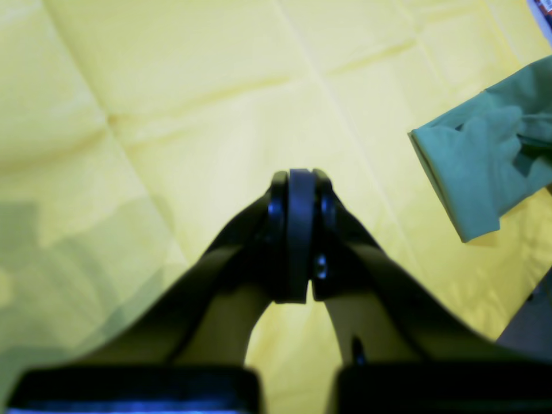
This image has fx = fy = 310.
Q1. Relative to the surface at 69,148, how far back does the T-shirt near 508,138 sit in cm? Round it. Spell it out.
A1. Twenty-one centimetres

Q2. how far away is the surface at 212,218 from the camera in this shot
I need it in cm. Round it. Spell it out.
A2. Twenty-six centimetres

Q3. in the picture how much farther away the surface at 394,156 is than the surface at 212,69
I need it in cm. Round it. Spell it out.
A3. Seven centimetres

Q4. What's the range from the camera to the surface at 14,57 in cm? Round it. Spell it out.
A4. Twenty-three centimetres

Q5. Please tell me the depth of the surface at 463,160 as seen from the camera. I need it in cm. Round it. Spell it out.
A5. Forty-one centimetres

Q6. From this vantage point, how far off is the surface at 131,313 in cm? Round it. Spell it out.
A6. Twenty-two centimetres

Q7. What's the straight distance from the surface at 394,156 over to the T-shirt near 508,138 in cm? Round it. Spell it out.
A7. Twenty-two centimetres

